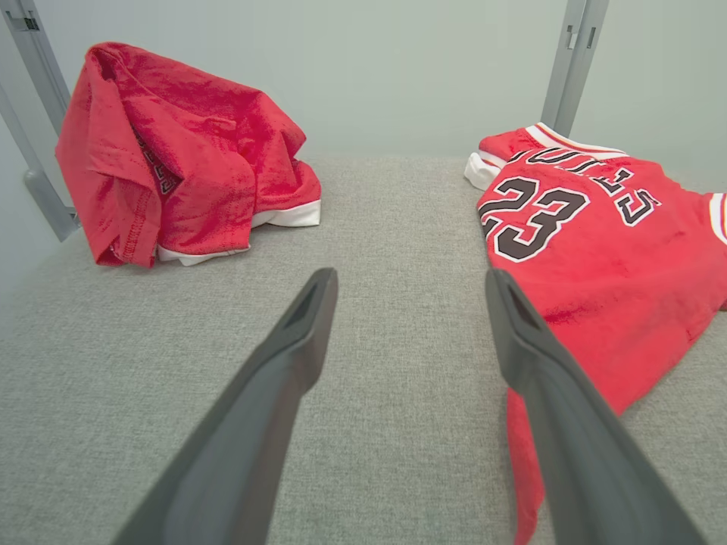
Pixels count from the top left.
Q: distance between point (x=47, y=413) and the back wall @ (x=408, y=76)? A rough figure will do. Write "None" for anything that's not in the picture. 0.67 m
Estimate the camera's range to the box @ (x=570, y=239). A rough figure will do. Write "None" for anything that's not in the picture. None
